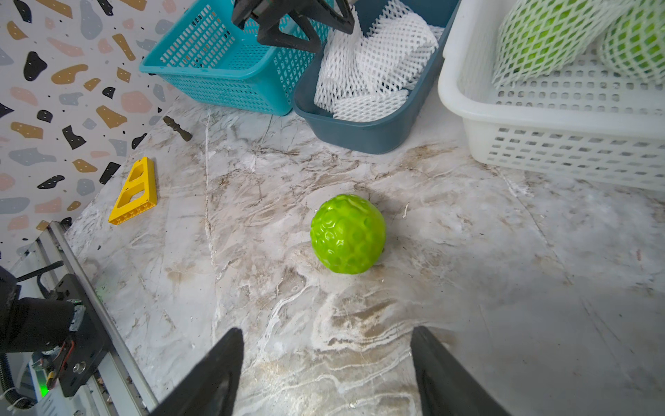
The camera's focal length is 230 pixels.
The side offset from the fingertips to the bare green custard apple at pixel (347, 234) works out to 0.6 in right.
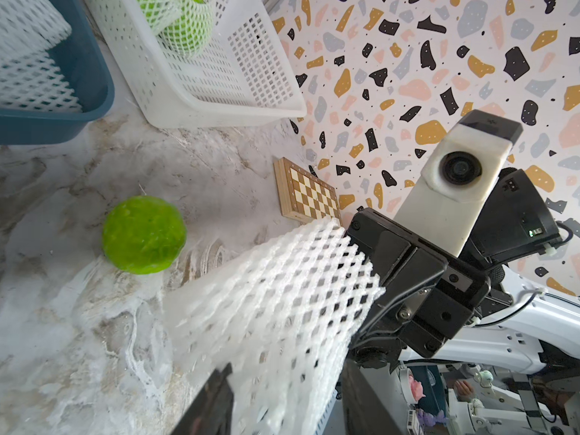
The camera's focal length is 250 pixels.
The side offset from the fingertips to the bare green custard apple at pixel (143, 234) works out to 5.1 in left.
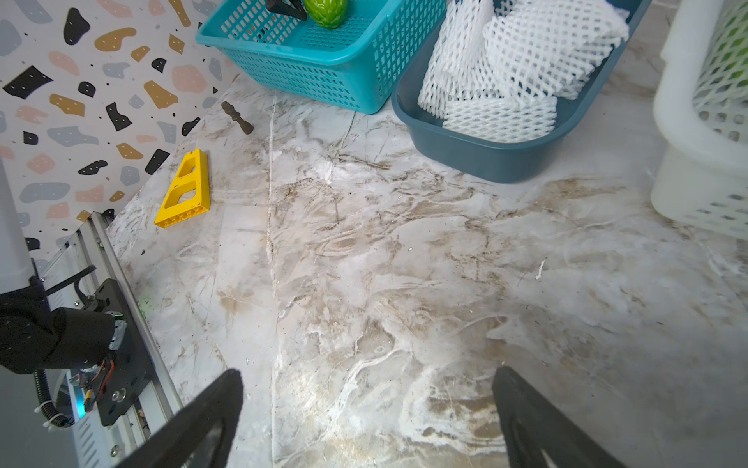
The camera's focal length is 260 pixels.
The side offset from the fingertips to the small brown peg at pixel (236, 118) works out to 8.4 in left.
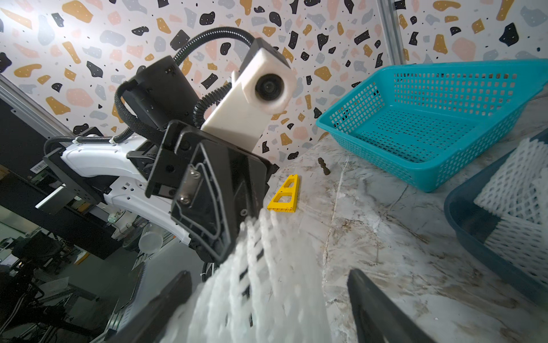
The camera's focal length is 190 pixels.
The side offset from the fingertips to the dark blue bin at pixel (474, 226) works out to 11.8 in right.
